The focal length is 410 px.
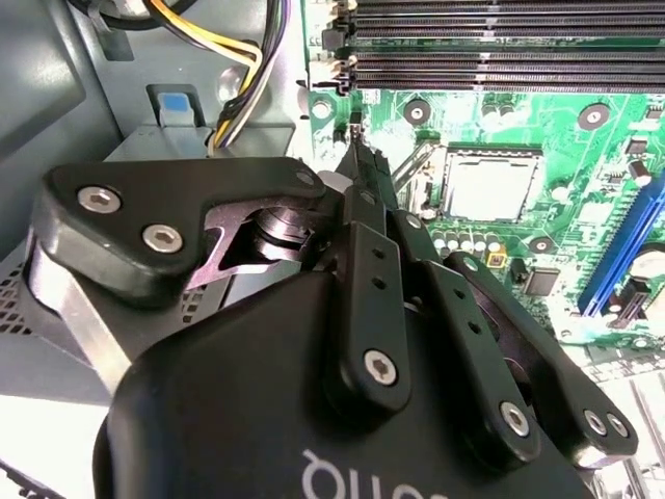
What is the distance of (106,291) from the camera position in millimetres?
73

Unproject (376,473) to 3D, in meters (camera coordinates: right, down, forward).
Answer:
(0.007, 0.033, 0.060)

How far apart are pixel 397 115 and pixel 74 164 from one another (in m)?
0.143

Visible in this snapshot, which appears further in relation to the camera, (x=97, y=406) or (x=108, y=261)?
(x=97, y=406)

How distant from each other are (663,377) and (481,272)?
0.230 metres

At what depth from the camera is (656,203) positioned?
0.614 feet

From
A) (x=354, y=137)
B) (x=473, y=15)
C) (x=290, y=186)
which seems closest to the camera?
(x=290, y=186)

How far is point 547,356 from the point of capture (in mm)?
104

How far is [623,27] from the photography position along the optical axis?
0.148 metres

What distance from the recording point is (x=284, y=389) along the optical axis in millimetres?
65

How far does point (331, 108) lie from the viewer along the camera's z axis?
0.189 metres

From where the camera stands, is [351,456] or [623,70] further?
[623,70]

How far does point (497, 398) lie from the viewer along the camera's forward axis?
0.245ft

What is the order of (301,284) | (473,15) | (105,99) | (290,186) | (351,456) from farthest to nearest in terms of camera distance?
(105,99) → (473,15) → (290,186) → (301,284) → (351,456)

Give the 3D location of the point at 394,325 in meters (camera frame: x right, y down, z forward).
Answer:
(0.012, 0.015, 0.080)

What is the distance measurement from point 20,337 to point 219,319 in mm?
87

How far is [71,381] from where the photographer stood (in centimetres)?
10.8

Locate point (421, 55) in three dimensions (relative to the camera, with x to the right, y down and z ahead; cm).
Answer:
(3.6, -7.7, 16.4)

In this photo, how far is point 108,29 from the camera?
183mm

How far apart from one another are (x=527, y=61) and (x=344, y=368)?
0.153 m
